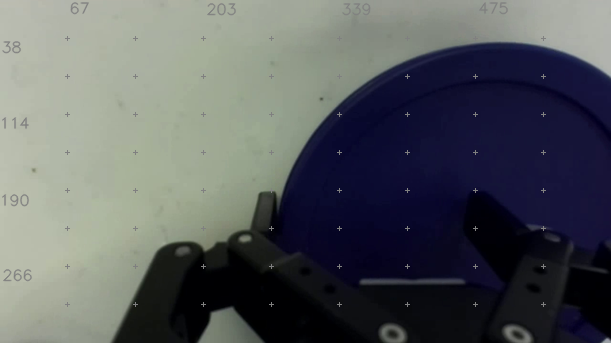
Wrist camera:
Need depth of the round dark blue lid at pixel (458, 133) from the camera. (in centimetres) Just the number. 15.4
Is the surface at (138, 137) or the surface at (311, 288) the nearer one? surface at (311, 288)
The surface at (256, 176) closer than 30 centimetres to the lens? Yes.
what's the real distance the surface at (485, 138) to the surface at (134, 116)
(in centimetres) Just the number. 15.6
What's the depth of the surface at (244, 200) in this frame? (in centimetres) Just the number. 16.8
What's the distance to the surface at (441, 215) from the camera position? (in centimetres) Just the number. 16.5
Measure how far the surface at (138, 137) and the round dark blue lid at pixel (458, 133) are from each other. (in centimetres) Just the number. 14.2
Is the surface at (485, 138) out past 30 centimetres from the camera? No.
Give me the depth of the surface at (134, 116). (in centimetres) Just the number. 15.5
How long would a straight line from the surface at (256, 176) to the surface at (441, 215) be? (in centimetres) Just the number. 8.9
